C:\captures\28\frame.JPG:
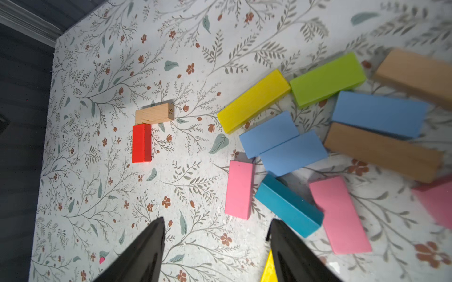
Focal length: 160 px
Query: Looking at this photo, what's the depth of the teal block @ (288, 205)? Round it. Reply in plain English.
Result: Depth: 0.15 meters.
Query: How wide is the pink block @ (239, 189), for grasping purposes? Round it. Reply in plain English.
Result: I'd put it at 0.03 meters.
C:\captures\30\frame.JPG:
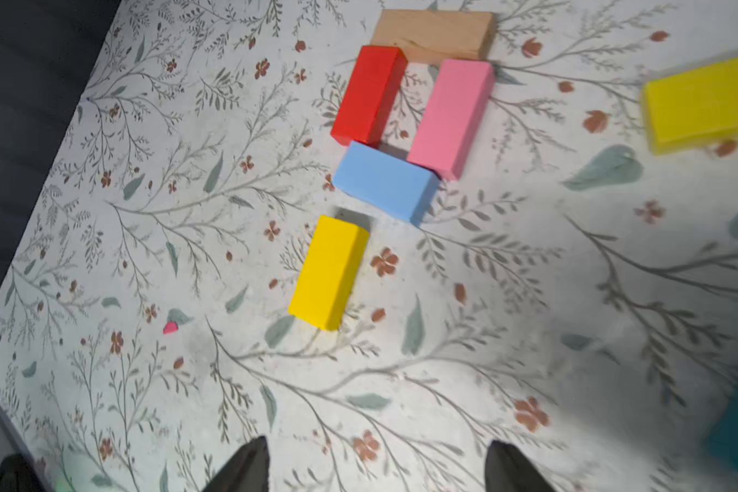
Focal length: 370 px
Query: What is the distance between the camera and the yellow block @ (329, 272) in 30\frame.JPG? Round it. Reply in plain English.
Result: The depth is 0.22 meters.
